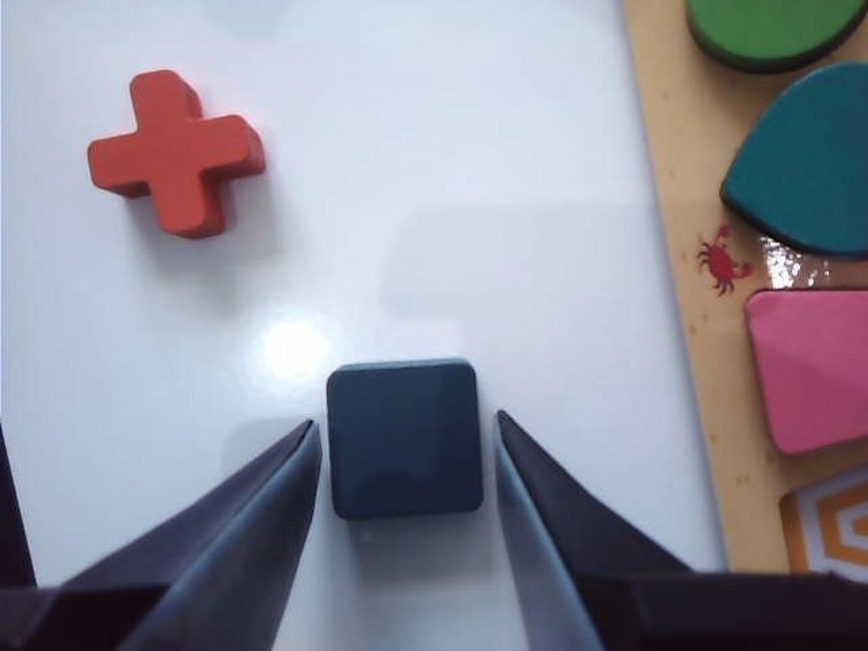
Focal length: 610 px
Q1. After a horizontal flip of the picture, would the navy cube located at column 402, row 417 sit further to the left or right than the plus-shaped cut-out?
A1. Left

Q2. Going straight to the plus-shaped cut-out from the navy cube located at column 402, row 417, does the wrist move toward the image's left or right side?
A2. Left

